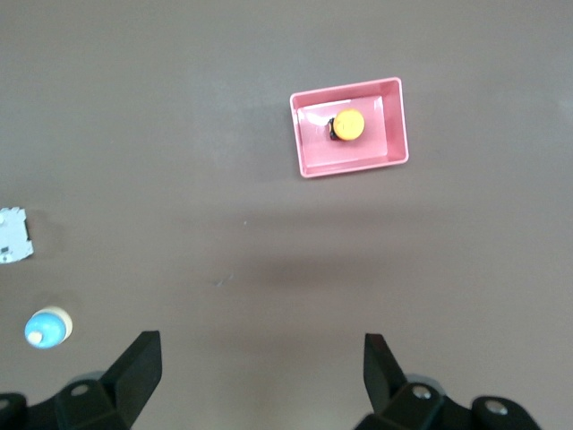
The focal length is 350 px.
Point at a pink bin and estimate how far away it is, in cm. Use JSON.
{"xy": [380, 147], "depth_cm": 51.9}
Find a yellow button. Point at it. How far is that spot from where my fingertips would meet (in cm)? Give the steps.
Where the fingertips would meet: pixel (265, 342), depth: about 16.4 cm
Yellow button: pixel (349, 121), depth: about 43.5 cm
Ahead = object depth - fingertip depth = 43.5 - 16.4 = 27.1 cm
Right of the fingertips: about 8.7 cm
Down from the fingertips: about -17.9 cm
Straight-line distance = sqrt(ahead^2 + right^2 + down^2) = sqrt(27.1^2 + 8.7^2 + (-17.9)^2) = 33.6 cm
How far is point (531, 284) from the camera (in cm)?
55.3
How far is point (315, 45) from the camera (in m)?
0.496
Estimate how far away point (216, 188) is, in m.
0.534
